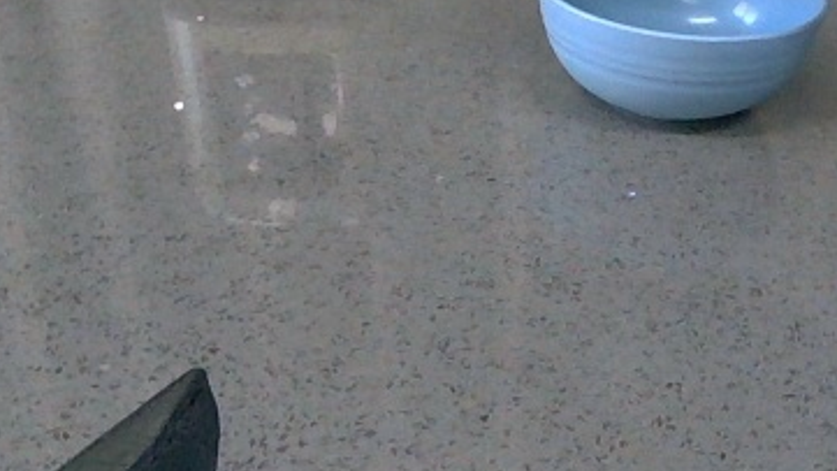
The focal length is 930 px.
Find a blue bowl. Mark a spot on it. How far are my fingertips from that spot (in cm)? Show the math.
Where the fingertips would meet: pixel (588, 406), depth ≈ 10.2 cm
Blue bowl: pixel (726, 1), depth ≈ 47.7 cm
Ahead = object depth − fingertip depth = 47.7 − 10.2 = 37.5 cm
Right of the fingertips ≈ 10.4 cm
Down from the fingertips ≈ -13.0 cm
Straight-line distance = √(ahead² + right² + down²) = √(37.5² + 10.4² + (-13.0)²) = 41.0 cm
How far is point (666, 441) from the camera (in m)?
0.263
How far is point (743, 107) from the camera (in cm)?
41.0
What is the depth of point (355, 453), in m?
0.255
